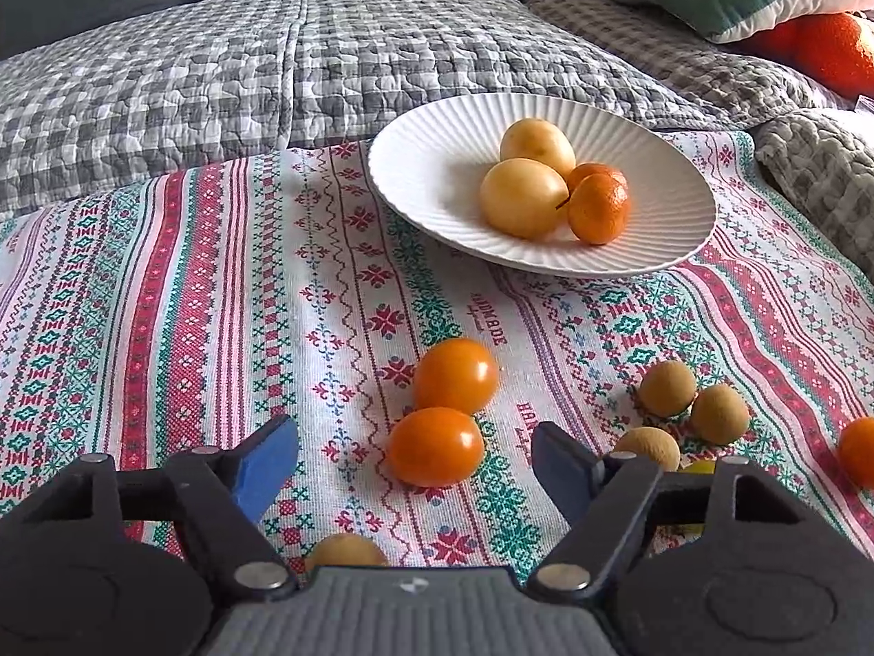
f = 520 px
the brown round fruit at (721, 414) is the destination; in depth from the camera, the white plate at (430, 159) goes closer
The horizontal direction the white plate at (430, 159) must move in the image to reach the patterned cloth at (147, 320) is left.
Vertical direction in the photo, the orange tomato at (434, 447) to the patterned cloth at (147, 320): up.
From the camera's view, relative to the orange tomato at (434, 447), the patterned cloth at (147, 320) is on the left.
